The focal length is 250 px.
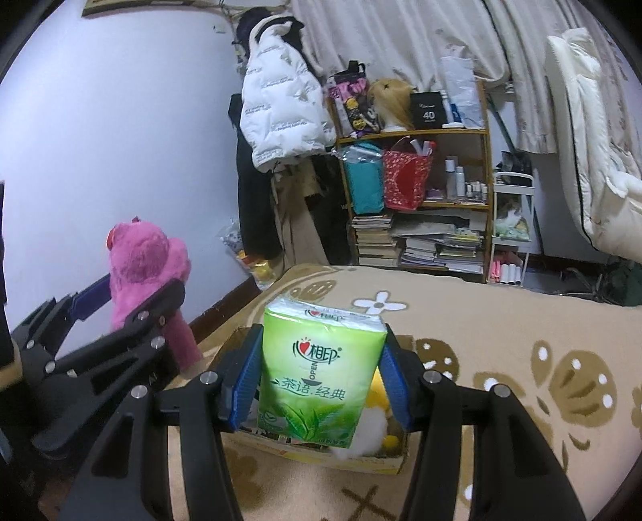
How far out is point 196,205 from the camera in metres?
1.136

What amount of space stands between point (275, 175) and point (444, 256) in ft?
2.978

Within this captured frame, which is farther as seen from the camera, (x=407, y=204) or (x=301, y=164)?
(x=301, y=164)

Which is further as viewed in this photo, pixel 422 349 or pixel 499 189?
pixel 499 189

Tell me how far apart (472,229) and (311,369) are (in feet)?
3.929

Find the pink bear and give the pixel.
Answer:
[145, 265]

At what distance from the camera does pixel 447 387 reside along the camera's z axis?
0.070m

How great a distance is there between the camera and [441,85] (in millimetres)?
793

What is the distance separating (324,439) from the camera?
4.10 inches

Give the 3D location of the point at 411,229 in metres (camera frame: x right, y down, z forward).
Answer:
(0.439, -0.173, 1.132)

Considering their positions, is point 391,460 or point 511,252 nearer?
point 391,460

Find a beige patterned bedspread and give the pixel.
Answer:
(522, 341)

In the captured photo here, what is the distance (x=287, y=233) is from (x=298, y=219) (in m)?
0.093

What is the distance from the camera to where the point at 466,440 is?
21.4 centimetres

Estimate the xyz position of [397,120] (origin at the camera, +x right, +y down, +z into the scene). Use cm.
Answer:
(34.7, -65.1, 93.5)

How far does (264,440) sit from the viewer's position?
193mm

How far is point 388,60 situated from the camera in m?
0.886

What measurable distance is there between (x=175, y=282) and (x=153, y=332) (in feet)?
0.160

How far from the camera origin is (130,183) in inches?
32.74
